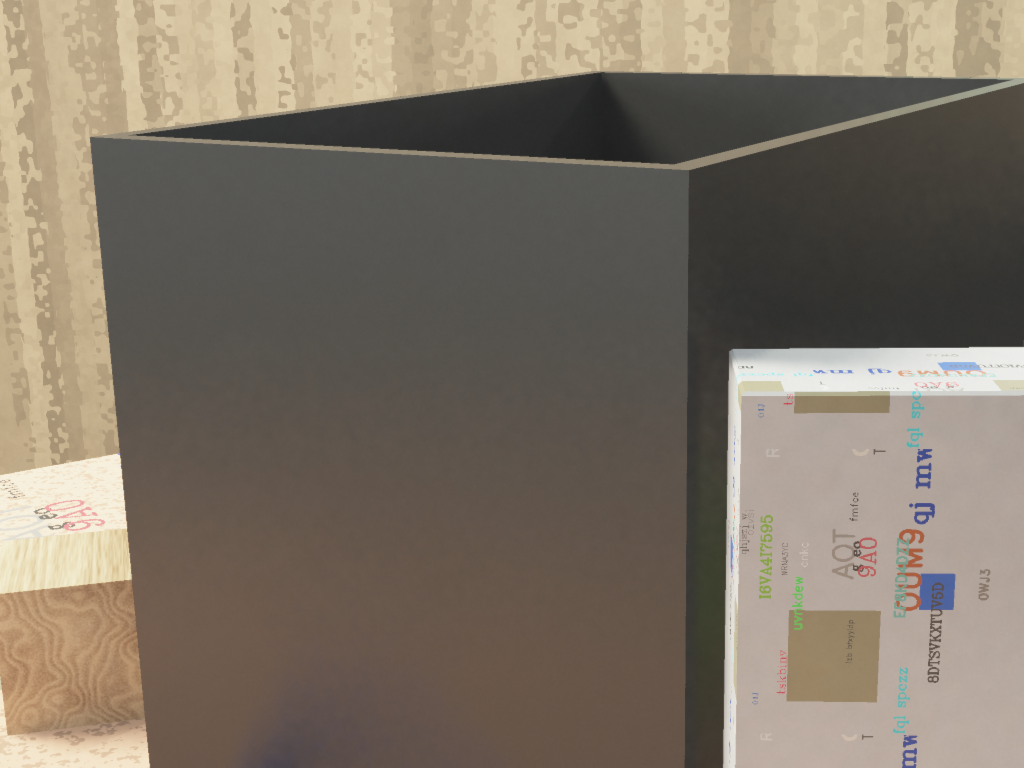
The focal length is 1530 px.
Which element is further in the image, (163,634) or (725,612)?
(163,634)

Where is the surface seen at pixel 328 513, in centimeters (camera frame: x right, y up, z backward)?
(-5.3, -3.7, -43.9)

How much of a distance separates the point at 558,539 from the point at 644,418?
4.4 centimetres

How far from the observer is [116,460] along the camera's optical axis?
873 millimetres

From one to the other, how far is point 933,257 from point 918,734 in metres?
0.20

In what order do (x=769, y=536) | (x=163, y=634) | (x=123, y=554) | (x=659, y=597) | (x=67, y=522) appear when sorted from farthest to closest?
(x=67, y=522) > (x=123, y=554) > (x=163, y=634) > (x=659, y=597) > (x=769, y=536)

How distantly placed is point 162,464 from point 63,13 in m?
2.84

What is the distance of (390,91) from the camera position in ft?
9.85

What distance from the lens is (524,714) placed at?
16.37 inches

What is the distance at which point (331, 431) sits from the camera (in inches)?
16.96

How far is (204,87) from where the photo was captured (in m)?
3.07

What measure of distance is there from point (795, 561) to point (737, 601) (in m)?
0.02

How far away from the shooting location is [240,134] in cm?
49.9

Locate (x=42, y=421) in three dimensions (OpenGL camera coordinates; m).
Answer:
(-1.029, -0.082, -3.345)

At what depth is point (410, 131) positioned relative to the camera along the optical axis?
57.5 cm

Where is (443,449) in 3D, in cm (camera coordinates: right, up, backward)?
(-1.8, -1.8, -41.0)

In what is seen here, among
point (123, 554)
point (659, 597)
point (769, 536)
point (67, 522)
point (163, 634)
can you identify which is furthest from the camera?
point (67, 522)

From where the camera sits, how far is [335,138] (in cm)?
54.0

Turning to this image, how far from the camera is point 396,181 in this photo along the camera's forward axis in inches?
15.65

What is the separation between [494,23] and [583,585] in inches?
104.01

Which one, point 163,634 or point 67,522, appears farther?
point 67,522

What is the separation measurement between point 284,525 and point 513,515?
0.273 ft

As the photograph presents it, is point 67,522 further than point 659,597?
Yes
